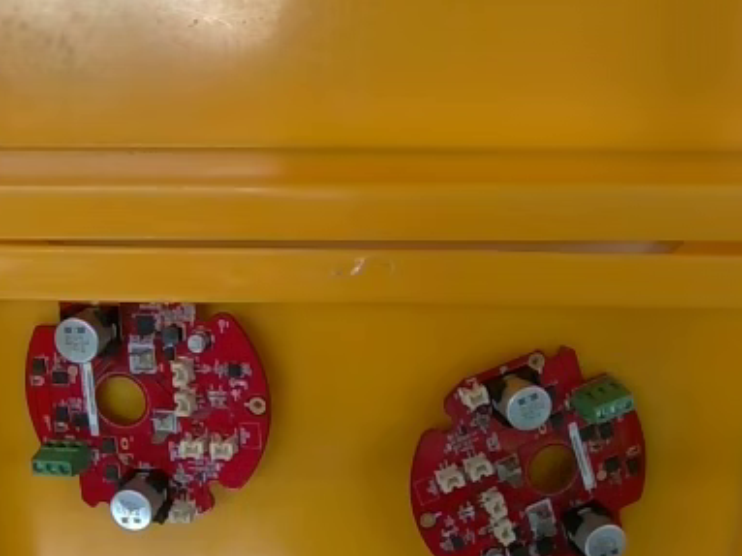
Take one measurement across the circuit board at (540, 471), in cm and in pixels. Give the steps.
Actual span ≈ 9.0 cm
Edge pixels: (417, 520), (641, 432)
Span in pixels = √((641 − 417)² + (520 − 432)²) = 241 px
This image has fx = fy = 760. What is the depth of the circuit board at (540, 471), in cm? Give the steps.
Distance = focal length × actual span / span in pixels = 760 × 9.0 / 241 = 28.4 cm
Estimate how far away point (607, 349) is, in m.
0.276
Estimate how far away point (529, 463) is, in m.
0.278
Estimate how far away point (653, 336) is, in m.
0.275
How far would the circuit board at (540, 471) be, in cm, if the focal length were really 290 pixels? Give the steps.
Distance = focal length × actual span / span in pixels = 290 × 9.0 / 241 = 10.8 cm
